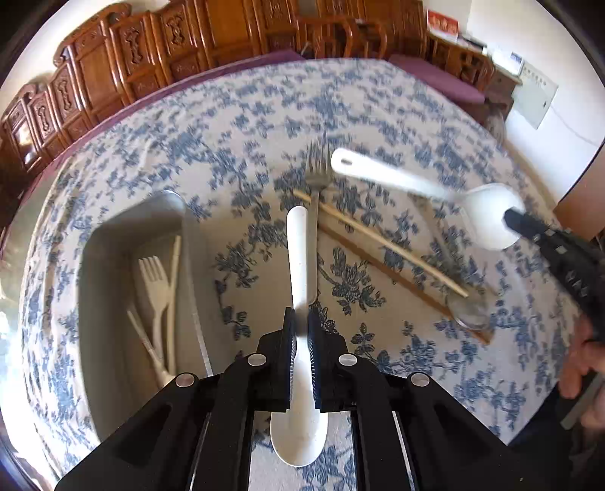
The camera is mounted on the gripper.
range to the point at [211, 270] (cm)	19.1
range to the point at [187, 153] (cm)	27.2
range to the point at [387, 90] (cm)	35.8
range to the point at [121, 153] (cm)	30.1
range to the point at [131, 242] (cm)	19.1
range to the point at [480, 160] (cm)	26.2
